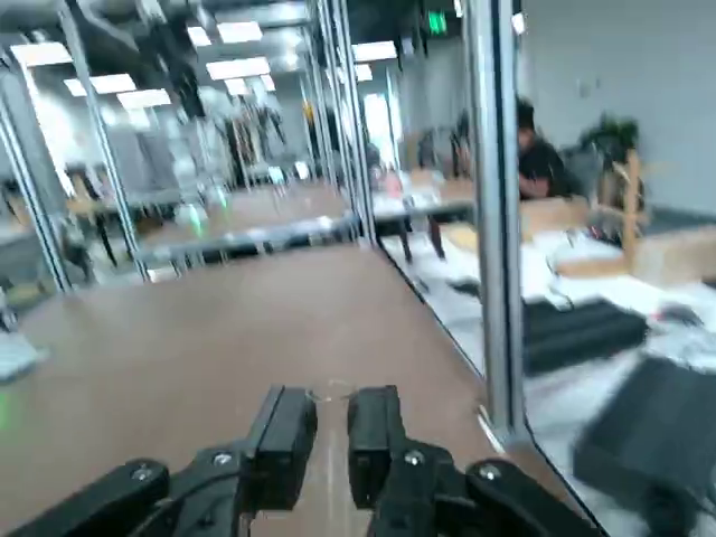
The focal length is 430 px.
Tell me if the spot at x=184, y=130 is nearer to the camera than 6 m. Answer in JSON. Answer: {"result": true}
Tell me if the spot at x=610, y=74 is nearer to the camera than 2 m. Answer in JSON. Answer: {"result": false}
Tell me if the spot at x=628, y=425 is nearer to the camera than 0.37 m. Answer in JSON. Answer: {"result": false}
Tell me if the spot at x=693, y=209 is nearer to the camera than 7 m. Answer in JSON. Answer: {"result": true}
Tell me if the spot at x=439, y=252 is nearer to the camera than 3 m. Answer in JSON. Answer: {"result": true}
